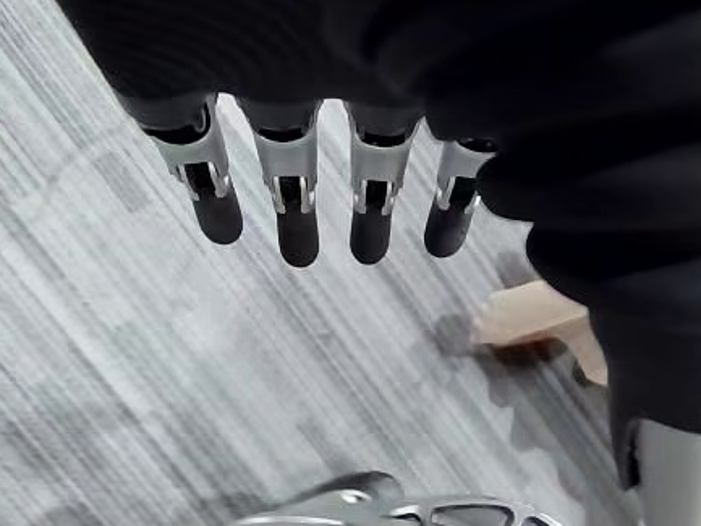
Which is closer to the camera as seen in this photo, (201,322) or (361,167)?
(361,167)

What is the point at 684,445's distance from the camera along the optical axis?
63 mm

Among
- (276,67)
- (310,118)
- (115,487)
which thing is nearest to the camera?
(276,67)

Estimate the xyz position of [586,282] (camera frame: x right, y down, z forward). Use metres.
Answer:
(0.031, 0.003, 0.062)

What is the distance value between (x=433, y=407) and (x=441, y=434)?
1.38 inches

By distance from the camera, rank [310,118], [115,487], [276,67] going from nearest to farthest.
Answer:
1. [276,67]
2. [310,118]
3. [115,487]

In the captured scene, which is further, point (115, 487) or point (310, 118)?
point (115, 487)

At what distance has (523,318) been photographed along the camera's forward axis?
0.597 m

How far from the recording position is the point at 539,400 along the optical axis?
2.020 ft

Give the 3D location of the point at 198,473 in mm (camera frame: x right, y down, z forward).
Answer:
(-162, 224, 514)

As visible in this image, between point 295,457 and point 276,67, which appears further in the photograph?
point 295,457

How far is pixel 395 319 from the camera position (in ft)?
1.947

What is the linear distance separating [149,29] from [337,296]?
0.508 meters

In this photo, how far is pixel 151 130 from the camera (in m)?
0.128

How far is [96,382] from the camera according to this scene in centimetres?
51.6

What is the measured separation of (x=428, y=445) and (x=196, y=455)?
0.264m

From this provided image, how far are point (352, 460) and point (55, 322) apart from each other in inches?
13.48

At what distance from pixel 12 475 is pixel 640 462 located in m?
0.583

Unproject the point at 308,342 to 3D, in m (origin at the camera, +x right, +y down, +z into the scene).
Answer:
(-0.049, 0.093, 0.566)

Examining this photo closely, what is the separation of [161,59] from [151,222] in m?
0.502

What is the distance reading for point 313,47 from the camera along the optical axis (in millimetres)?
78

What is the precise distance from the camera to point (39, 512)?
1.575 feet

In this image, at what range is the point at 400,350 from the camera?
58.6 cm
